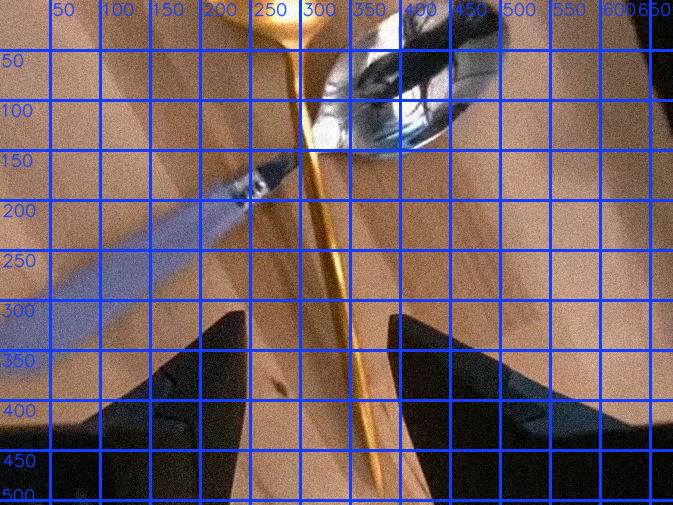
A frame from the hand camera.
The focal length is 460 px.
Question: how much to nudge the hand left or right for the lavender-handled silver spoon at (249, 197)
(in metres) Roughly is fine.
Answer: 0.02 meters to the left

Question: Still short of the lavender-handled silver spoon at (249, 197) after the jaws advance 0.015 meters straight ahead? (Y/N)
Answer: Y

